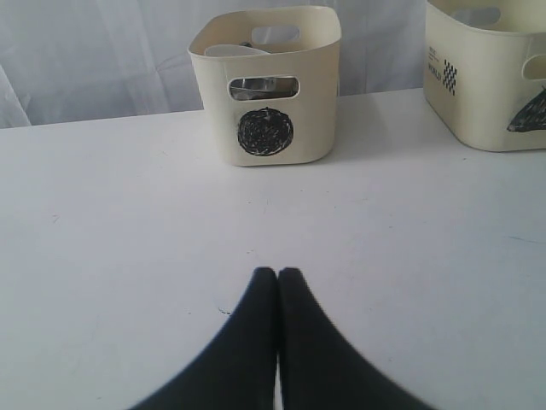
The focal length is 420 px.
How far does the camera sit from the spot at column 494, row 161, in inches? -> Around 19.4 inches
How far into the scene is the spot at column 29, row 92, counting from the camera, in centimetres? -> Around 77.0 centimetres
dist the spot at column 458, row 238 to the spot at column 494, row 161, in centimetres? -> Around 15.7 centimetres
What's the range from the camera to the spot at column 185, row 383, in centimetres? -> Around 6.6 centimetres
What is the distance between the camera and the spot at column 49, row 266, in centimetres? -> Around 40.5 centimetres
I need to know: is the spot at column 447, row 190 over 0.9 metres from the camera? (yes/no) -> No
